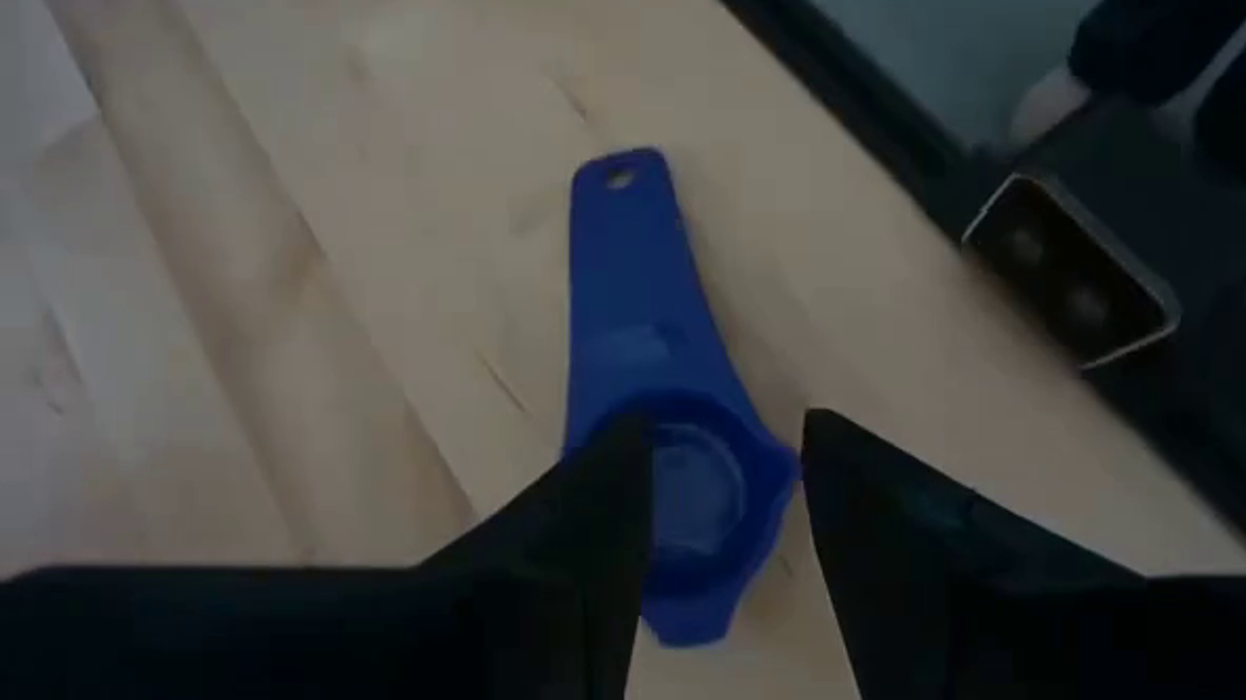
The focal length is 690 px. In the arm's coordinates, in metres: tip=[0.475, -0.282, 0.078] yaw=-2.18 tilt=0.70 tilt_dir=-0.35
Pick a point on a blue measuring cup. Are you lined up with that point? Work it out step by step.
Blue measuring cup: pixel (673, 494)
Going straight down, the gripper lands at: (772, 482)
Offset right in the picture ≈ -0.024 m
Offset up in the picture ≈ -0.002 m
Picture right, in the arm's axes = (cos(yaw), sin(yaw)) = (cos(-2.18), sin(-2.18)) = (-0.572, -0.820)
Picture up, in the arm's axes = (-sin(yaw), cos(yaw)) = (0.820, -0.572)
Move = offset right × picture right + offset up × picture up = -0.024 × (-0.572, -0.820) + (-0.002) × (0.820, -0.572) = (0.012, 0.021) m
Goal = tip + move = (0.475, -0.282) + (0.012, 0.021) = (0.487, -0.261) m
Distance to move = √(0.012² + 0.021²) = 0.024 m
Lined up (within 0.02 m)? 0.024 ≥ 0.02, so no
